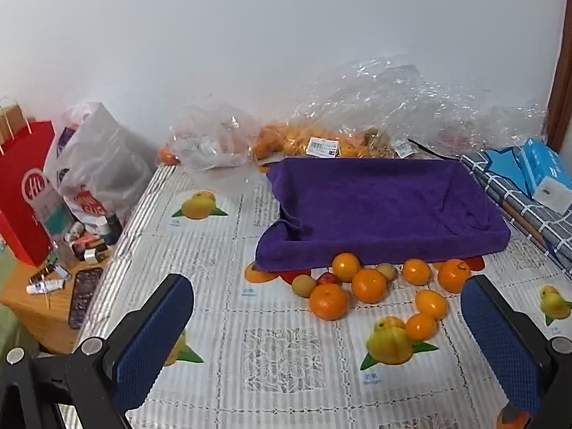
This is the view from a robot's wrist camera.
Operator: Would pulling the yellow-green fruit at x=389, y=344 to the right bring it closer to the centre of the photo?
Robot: no
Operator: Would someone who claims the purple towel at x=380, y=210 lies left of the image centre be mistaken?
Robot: yes
